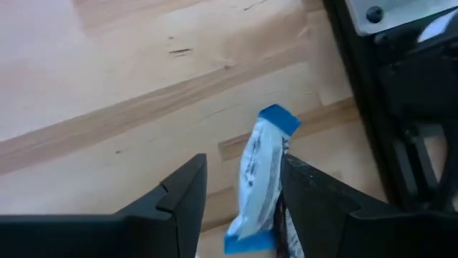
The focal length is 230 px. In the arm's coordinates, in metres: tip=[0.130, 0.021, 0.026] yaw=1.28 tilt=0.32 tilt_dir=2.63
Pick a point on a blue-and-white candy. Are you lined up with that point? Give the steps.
Blue-and-white candy: at (261, 178)
Going straight down, the gripper lands at: (242, 157)
Gap right in the image ≈ 0.010 m
Gap up in the image ≈ -0.010 m
Image right, in the arm's axes = (cos(yaw), sin(yaw)) = (cos(1.28), sin(1.28)) = (0.287, 0.958)
Image up, in the arm's axes = (-sin(yaw), cos(yaw)) = (-0.958, 0.287)
Move = gap right × image right + gap up × image up = 0.010 × (0.287, 0.958) + (-0.010) × (-0.958, 0.287) = (0.012, 0.007) m
Target = tip + move = (0.130, 0.021) + (0.012, 0.007) = (0.142, 0.028) m
Distance to move = √(0.012² + 0.007²) = 0.014 m
Lined up (within 0.02 m)? 0.014 < 0.02, so yes
